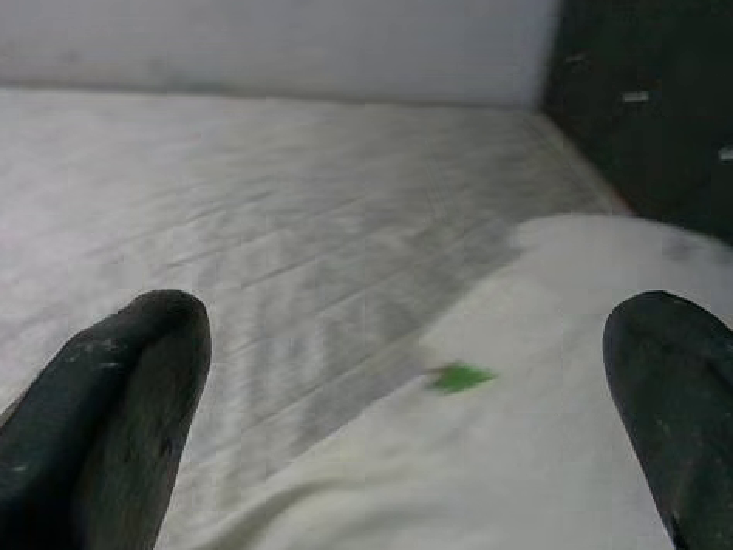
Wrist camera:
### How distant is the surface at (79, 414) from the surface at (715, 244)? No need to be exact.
67 cm

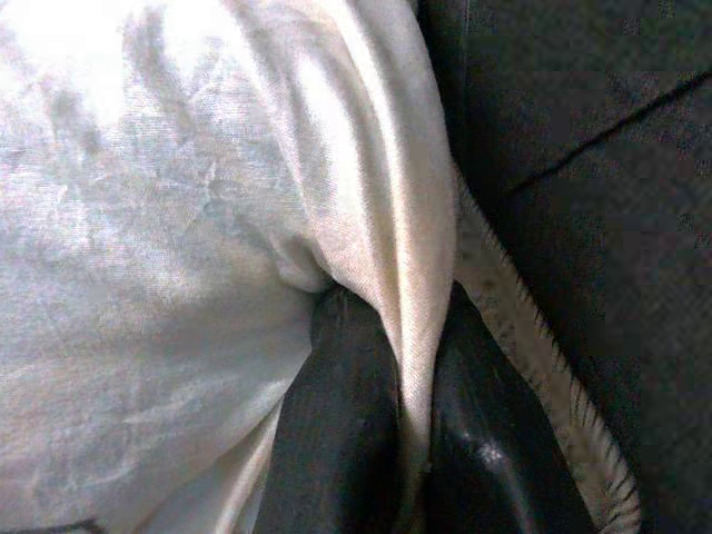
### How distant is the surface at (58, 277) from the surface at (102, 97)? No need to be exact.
3 cm

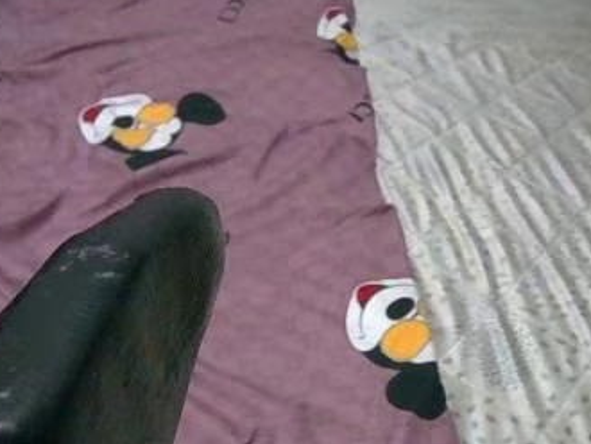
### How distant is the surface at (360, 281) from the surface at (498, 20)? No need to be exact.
65 cm

